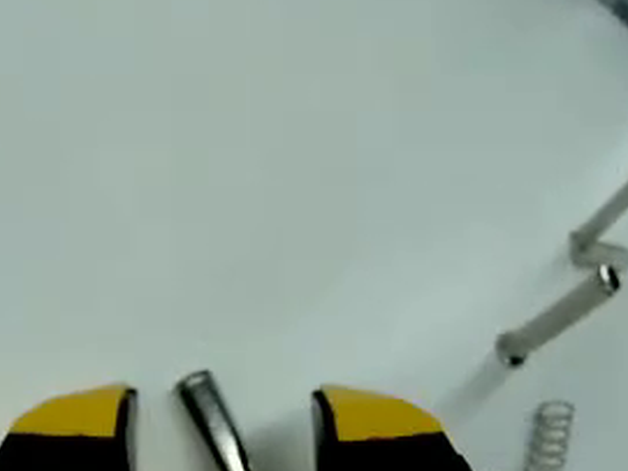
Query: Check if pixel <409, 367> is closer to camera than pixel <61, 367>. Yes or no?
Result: no
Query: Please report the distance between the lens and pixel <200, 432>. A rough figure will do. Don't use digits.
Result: one hundred twenty-one millimetres
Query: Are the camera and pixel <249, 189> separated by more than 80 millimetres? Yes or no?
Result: yes
